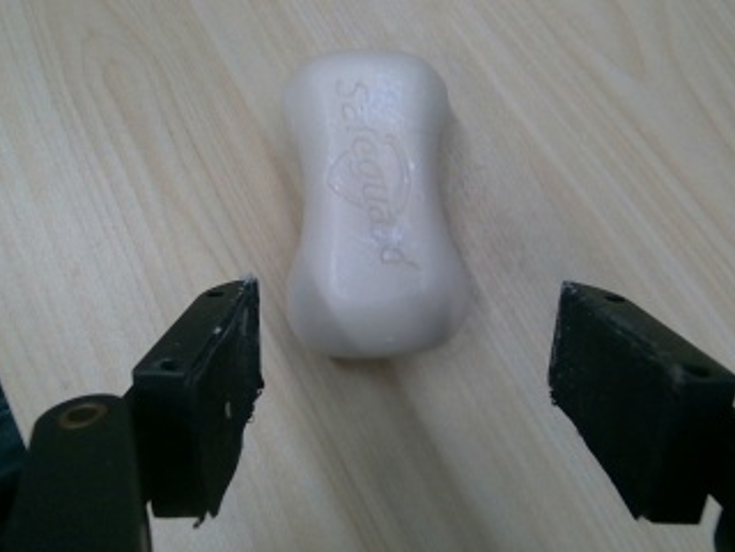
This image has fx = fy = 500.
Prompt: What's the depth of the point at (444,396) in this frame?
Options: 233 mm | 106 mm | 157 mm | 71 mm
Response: 157 mm

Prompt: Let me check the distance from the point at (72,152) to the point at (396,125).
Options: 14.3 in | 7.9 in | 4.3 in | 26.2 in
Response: 4.3 in

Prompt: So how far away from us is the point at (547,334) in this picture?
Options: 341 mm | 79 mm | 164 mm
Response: 164 mm

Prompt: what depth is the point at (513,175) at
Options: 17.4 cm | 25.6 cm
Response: 17.4 cm

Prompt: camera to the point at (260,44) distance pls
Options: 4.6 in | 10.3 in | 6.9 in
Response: 6.9 in

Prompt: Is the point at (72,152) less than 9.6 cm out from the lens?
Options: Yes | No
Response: No

